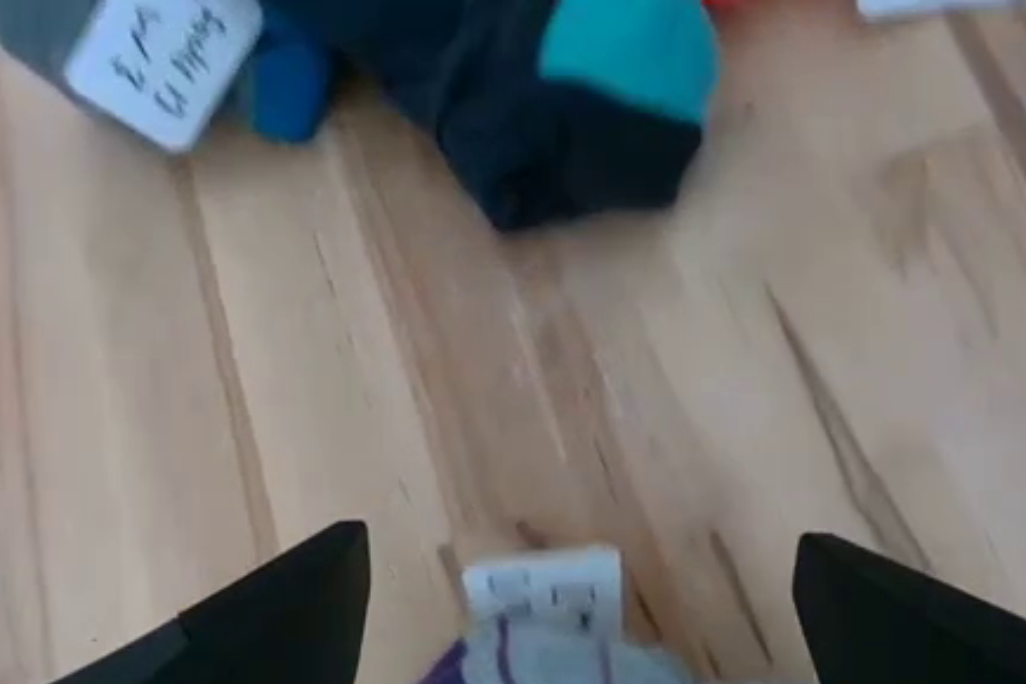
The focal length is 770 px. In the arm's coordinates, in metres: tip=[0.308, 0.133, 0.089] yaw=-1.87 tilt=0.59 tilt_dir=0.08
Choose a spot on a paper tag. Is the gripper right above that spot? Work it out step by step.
Paper tag: at (546, 586)
Where the gripper would land: (646, 565)
Gap right in the picture ≈ -0.020 m
Gap up in the picture ≈ -0.005 m
Picture right, in the arm's axes = (cos(yaw), sin(yaw)) = (cos(-1.87), sin(-1.87)) = (-0.295, -0.956)
Picture up, in the arm's axes = (-sin(yaw), cos(yaw)) = (0.956, -0.295)
Move = gap right × picture right + gap up × picture up = -0.020 × (-0.295, -0.956) + (-0.005) × (0.956, -0.295) = (0.001, 0.021) m
New position = tip + move = (0.308, 0.133) + (0.001, 0.021) = (0.309, 0.154) m
Distance to move = √(0.001² + 0.021²) = 0.021 m
Lined up (within 0.02 m)? 0.021 ≥ 0.02, so no
